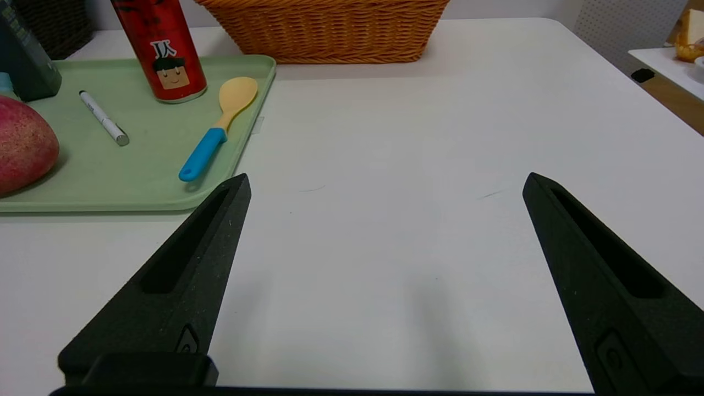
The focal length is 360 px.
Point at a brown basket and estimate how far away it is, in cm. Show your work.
Location: (297, 31)
Opposite edges: (226, 31), (432, 31)
Size in the image = 432 - 226 = 206 px
Real size ≈ 23.9 cm
Distance from the camera = focal length × real size / size in the image = 360 × 23.9 / 206 = 41.8 cm
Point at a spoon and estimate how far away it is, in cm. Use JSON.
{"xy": [238, 89], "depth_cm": 35.7}
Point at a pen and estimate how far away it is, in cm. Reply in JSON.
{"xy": [111, 127], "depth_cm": 31.4}
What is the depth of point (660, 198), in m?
0.249
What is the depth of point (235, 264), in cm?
21.8
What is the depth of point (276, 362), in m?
0.173
